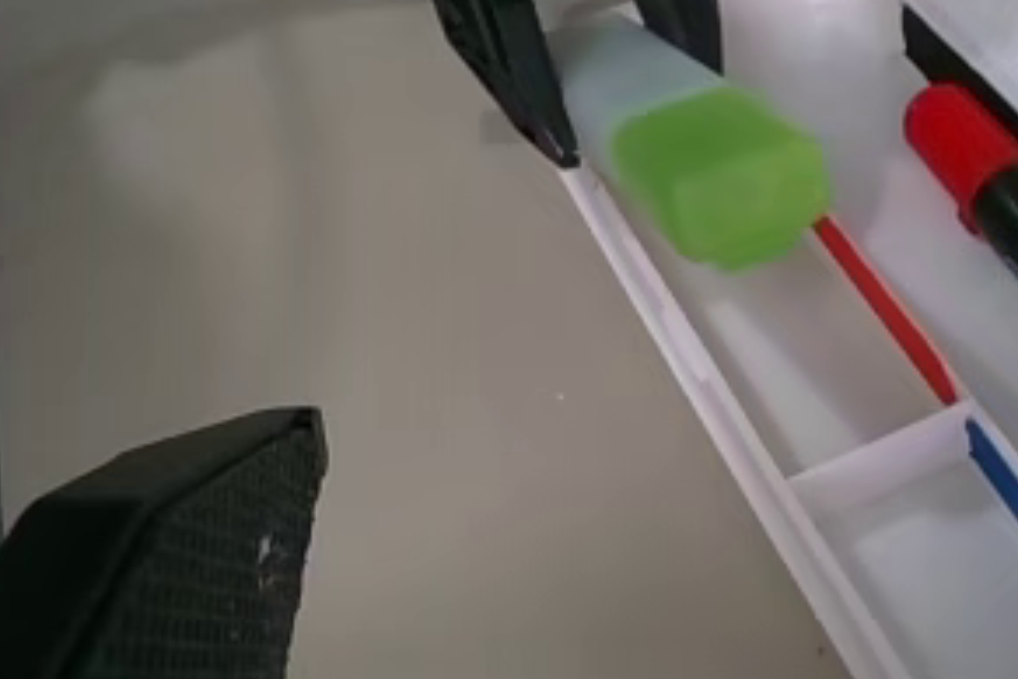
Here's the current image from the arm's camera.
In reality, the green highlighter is 2.9 cm wide.
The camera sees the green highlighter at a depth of 23.7 cm.
